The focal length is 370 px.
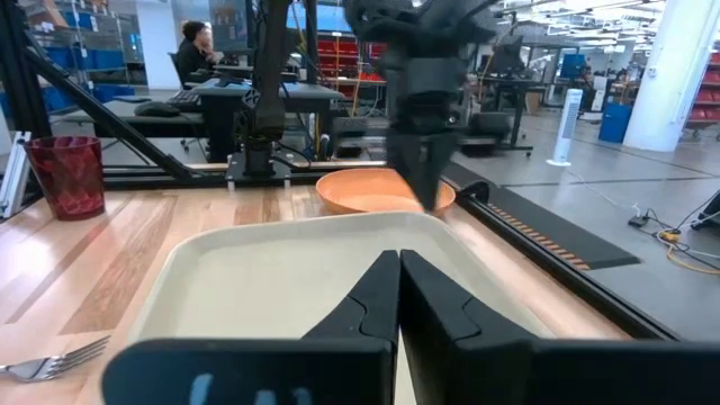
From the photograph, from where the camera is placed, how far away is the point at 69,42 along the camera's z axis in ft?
13.017

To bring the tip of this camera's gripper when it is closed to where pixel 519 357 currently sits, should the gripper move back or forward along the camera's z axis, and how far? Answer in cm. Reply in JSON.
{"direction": "back", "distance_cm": 6.9}

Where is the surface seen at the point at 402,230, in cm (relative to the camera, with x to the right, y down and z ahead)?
(5.2, 3.9, 56.5)

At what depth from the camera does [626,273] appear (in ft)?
7.302

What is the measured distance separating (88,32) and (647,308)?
562.7 cm

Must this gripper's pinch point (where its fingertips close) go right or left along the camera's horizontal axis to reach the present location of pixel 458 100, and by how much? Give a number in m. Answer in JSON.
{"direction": "right", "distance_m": 0.080}

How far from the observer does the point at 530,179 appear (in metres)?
3.921

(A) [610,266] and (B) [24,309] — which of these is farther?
(A) [610,266]

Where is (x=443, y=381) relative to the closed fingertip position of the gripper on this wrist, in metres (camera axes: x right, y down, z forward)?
(0.003, 0.013, -0.043)

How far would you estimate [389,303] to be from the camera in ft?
0.239

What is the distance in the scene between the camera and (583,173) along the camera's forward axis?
4183mm

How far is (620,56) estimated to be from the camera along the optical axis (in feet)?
17.115

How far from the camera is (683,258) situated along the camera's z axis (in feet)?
8.059

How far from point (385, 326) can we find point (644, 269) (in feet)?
9.377

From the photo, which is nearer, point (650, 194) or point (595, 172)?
point (650, 194)

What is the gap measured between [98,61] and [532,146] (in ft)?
18.076

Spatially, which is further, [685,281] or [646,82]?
[646,82]

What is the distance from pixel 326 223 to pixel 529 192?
3399mm

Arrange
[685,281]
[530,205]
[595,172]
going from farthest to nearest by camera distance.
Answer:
[595,172]
[530,205]
[685,281]

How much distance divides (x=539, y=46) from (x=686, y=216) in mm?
3002

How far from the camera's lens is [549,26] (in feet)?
16.654

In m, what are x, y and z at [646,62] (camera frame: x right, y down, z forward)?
(3.663, -1.878, 4.802)

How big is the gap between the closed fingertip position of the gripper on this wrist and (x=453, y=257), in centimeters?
38.5

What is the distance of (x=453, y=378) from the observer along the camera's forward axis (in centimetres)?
6.1

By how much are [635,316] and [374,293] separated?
411mm

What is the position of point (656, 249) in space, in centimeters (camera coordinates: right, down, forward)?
(202.8, 31.1, 256.5)

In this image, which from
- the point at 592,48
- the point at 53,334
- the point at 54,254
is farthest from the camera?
the point at 592,48
